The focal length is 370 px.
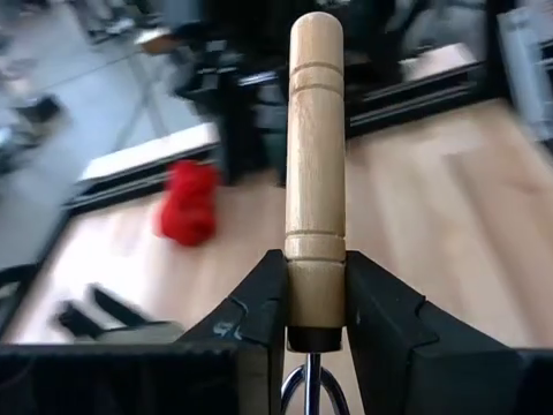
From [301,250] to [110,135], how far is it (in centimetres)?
350.1

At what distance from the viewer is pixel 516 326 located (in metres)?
0.309

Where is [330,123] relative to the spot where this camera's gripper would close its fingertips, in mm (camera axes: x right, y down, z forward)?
(6, -46, 6)

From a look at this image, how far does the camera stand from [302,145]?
11.4cm

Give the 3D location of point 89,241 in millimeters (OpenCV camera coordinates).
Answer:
(-311, 56, 616)

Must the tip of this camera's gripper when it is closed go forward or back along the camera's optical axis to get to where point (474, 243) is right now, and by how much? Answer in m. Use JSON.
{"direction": "forward", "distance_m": 0.267}

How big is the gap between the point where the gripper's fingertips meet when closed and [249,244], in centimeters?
37.6

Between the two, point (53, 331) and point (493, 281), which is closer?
point (493, 281)

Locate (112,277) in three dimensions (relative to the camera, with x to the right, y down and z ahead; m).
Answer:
(-0.236, 0.100, 0.533)

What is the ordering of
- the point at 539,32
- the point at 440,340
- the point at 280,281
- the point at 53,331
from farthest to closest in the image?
the point at 53,331, the point at 539,32, the point at 280,281, the point at 440,340

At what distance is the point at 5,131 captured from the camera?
3.818 m

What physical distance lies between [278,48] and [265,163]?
310 mm

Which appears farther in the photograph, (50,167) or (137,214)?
(50,167)

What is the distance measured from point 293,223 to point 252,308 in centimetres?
4.3

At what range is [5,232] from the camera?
2679 mm

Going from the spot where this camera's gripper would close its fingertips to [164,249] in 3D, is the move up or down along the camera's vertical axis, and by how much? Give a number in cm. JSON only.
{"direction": "down", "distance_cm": 4.0}

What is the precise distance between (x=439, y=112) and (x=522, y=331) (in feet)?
1.105

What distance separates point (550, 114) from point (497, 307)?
0.833 ft

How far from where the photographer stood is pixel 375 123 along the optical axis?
0.552 metres

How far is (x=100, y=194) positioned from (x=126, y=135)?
2629 millimetres

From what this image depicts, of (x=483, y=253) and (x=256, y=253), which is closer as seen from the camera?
(x=483, y=253)

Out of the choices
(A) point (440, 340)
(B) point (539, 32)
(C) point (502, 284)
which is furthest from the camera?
(B) point (539, 32)

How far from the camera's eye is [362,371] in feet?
0.289

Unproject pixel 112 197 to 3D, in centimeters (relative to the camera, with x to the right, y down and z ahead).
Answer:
(-29.5, -1.8, 66.9)

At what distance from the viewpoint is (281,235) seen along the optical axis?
1.553ft

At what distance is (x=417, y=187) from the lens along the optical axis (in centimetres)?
45.4

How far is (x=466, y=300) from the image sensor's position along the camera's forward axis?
0.339m
